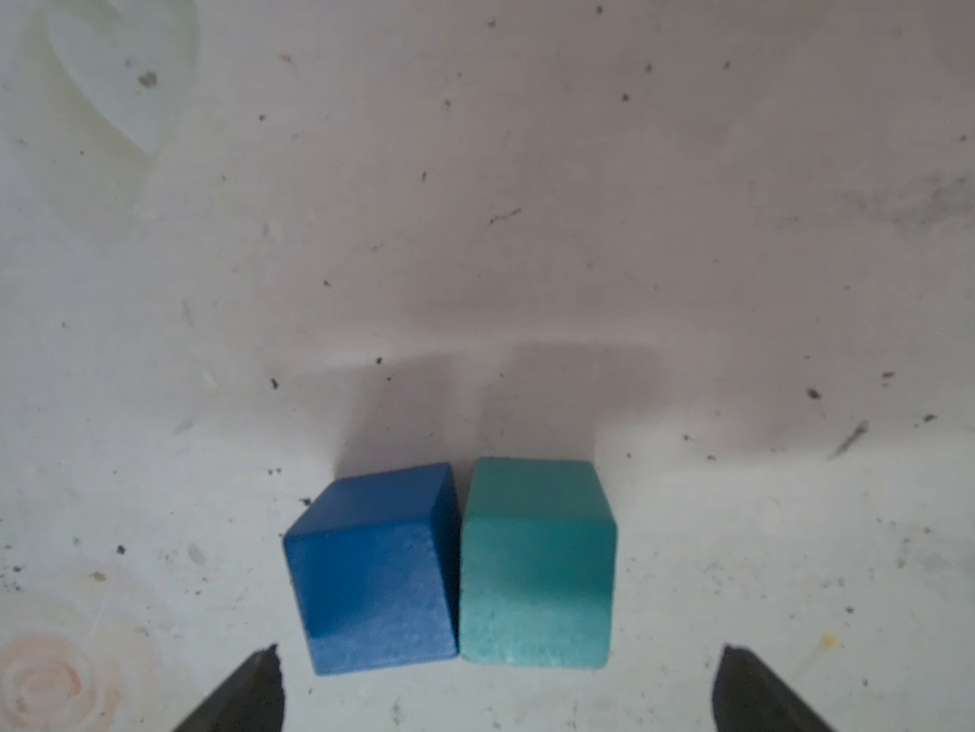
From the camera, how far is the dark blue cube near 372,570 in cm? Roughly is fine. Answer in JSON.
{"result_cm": 10}
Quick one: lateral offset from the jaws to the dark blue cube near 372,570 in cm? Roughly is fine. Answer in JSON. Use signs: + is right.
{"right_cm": -2}
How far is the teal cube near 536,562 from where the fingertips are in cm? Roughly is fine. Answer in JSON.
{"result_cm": 2}
